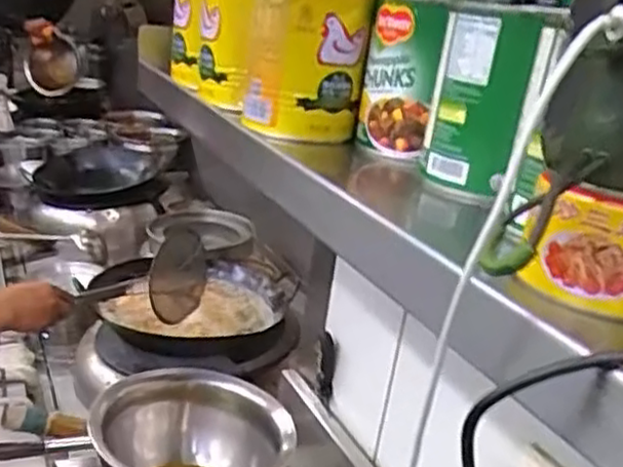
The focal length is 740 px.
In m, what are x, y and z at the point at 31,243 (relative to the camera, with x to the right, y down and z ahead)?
(-0.896, 0.029, 2.282)

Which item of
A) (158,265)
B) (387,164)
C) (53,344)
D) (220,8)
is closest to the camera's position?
(387,164)

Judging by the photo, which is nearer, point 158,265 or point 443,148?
point 443,148

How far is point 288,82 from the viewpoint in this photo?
1.987 ft

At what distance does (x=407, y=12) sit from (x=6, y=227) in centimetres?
200.0

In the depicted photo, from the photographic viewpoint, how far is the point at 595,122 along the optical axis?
1.063 feet

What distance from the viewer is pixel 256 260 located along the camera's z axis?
225.2cm

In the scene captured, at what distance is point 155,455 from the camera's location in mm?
1156

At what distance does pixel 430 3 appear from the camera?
568 millimetres

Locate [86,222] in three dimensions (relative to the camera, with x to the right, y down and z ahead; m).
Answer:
(-0.784, -0.042, 2.519)

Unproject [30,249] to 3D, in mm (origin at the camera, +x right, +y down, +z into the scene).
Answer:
(-900, 49, 2283)

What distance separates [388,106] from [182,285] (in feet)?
3.105

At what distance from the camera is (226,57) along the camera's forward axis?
2.363 feet

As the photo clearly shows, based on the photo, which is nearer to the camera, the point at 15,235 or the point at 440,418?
the point at 440,418

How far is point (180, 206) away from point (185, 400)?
61.64 inches

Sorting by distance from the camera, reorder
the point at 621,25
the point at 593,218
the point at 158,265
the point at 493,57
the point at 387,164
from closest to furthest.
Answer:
the point at 621,25
the point at 593,218
the point at 493,57
the point at 387,164
the point at 158,265

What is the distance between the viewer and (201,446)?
1.174 metres

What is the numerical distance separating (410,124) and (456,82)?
8.7 centimetres

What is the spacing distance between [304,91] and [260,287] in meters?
1.268

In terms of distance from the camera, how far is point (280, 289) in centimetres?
174.8

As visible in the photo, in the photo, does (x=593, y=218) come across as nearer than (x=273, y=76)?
Yes

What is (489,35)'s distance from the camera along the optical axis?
1.609 feet

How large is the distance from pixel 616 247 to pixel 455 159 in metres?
0.199
